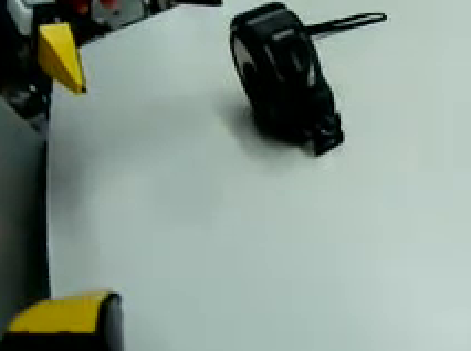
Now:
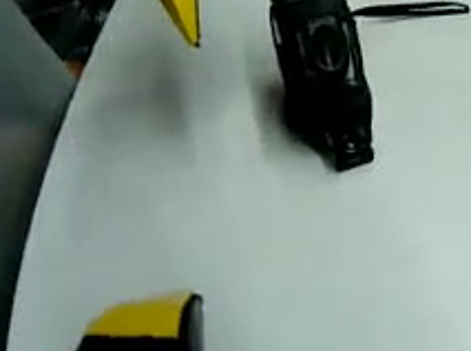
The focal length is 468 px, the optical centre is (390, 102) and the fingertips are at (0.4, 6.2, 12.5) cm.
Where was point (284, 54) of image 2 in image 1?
[249, 69]
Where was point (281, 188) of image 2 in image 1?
[268, 181]
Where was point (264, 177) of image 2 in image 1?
[254, 172]
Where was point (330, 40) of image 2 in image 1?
[294, 47]
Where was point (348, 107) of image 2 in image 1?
[313, 101]
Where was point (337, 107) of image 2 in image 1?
[304, 103]
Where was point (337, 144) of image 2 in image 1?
[313, 133]
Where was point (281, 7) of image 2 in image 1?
[243, 30]
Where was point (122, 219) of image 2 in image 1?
[136, 232]
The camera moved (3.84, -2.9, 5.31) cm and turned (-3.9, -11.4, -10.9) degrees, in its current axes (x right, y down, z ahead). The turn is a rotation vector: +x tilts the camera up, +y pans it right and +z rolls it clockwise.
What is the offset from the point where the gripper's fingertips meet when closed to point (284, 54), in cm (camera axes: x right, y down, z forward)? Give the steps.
Same point in image 1: (249, 69)
Lens distortion: small
Without the rotation = (249, 69) rotated by (3.9, 11.4, 10.9) degrees = (356, 22)
Shift in x = 356 − 284 = 72 px
Pixels from centre = 356 − 390 = -34 px
Depth = (focal length × move right − pixels from centre × move ahead) ÷ shift = (468 × 3.84 − (-34) × 5.31) ÷ 72 = (1797.12 − (-180.54)) ÷ 72 = 1977.66 ÷ 72 = 27.5 cm
Right of the camera ≈ -6.4 cm
Down from the camera ≈ -2.9 cm
Offset = (right, down, depth) − fingertips = (-6.4, -2.9, 27.5) − (0.4, 6.2, 12.5) = (-6.8, -9.1, 15.0) cm
Would the fingertips close on that exact spot? no
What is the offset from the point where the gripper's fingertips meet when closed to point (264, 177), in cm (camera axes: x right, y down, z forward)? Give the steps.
Same point in image 1: (254, 172)
Lens distortion: small
Without the rotation = (254, 172) rotated by (3.9, 11.4, 10.9) degrees = (343, 121)
Shift in x = 343 − 264 = 79 px
Pixels from centre = 343 − 390 = -47 px
Depth = (focal length × move right − pixels from centre × move ahead) ÷ shift = (468 × 3.84 − (-47) × 5.31) ÷ 79 = (1797.12 − (-249.57)) ÷ 79 = 2046.69 ÷ 79 = 25.9 cm
Right of the camera ≈ -7.2 cm
Down from the camera ≈ 4.3 cm
Offset = (right, down, depth) − fingertips = (-7.2, 4.3, 25.9) − (0.4, 6.2, 12.5) = (-7.6, -1.9, 13.4) cm
Would the fingertips close on that exact spot? no
